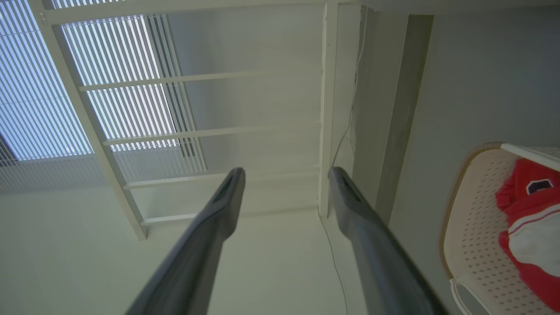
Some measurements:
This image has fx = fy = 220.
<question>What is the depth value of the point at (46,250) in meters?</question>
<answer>0.955</answer>
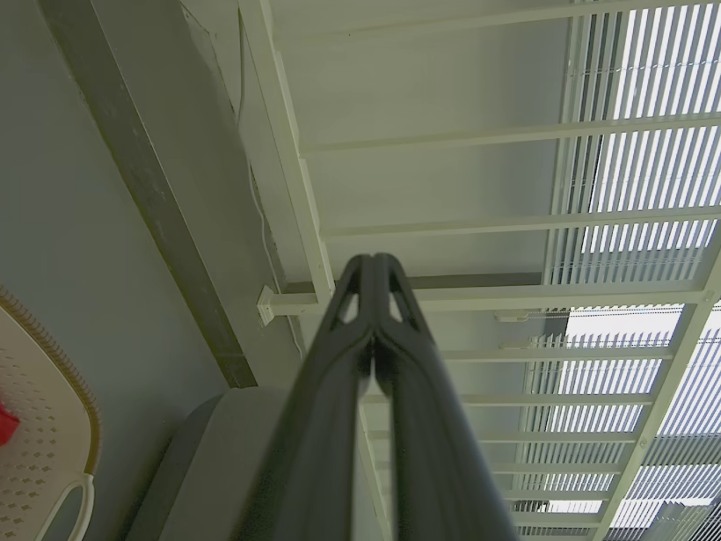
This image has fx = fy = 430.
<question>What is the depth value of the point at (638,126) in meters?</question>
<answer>0.705</answer>
